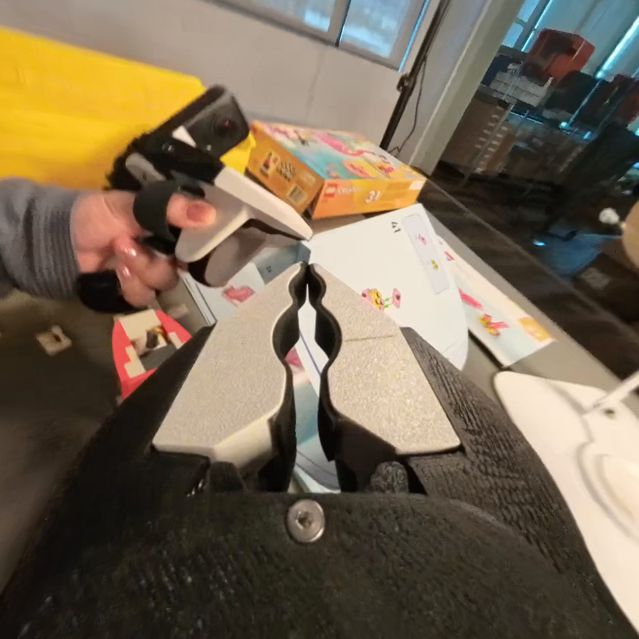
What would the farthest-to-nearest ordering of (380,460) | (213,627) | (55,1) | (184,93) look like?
(55,1) → (184,93) → (380,460) → (213,627)

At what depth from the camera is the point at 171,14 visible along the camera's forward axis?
2005mm

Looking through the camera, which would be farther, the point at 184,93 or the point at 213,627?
the point at 184,93

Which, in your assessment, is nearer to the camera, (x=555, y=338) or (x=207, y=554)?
(x=207, y=554)

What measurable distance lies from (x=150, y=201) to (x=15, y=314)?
0.151 metres

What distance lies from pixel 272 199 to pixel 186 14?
290.1 cm

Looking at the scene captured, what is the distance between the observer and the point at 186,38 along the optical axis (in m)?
2.129

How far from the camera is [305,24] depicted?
7.895 feet

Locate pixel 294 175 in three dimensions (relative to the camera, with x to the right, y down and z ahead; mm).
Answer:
(-36, -206, 442)

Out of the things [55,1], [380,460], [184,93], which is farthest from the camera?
[55,1]

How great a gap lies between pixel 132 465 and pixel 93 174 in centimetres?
32.9

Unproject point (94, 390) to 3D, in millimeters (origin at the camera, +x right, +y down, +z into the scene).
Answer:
(-148, 45, 212)

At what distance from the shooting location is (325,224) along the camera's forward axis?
0.467m

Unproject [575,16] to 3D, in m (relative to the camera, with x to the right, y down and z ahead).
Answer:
(2.696, -3.212, 3.275)

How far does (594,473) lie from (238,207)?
34.9cm

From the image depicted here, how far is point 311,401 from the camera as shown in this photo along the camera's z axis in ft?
0.820

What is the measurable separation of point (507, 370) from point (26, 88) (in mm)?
649

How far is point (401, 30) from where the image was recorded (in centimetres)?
273.9

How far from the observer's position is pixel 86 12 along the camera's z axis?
6.038 feet

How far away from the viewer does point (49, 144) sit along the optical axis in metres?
0.256

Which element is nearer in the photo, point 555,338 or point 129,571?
point 129,571

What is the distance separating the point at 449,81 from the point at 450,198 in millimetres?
1008

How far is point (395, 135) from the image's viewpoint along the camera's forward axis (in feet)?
10.925
